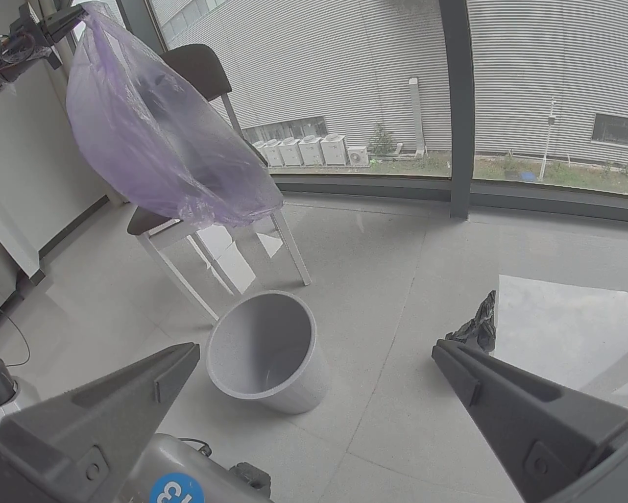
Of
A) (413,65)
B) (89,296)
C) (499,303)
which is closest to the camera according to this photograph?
(499,303)

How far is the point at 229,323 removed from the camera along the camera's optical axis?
0.55m

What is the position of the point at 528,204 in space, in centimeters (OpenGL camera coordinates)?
(76.5, 14.5, -73.0)

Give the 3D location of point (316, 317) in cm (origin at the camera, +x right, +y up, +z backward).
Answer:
(0.7, -19.7, -75.8)

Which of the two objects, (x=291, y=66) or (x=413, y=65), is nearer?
(x=413, y=65)

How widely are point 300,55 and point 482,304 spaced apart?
1042mm

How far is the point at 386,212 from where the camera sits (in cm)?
99.0

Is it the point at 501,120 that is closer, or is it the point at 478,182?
the point at 501,120

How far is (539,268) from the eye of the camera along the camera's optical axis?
606 mm

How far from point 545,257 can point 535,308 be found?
193 mm

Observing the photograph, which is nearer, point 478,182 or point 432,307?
point 432,307

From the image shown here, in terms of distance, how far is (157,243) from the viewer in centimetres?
56.7

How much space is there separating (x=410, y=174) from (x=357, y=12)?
2.146 feet

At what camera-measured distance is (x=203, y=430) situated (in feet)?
1.90

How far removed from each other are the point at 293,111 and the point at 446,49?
71.1cm

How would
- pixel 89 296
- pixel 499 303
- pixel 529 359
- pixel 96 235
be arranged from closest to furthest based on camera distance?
pixel 529 359 < pixel 499 303 < pixel 89 296 < pixel 96 235

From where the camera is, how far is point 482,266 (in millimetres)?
689

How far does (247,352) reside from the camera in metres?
0.60

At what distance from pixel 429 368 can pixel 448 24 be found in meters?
0.86

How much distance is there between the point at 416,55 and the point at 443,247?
2.120 ft

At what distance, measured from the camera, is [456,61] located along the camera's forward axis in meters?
0.51

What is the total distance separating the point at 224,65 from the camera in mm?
1018

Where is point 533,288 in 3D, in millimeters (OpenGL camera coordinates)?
(611, -118, -579)
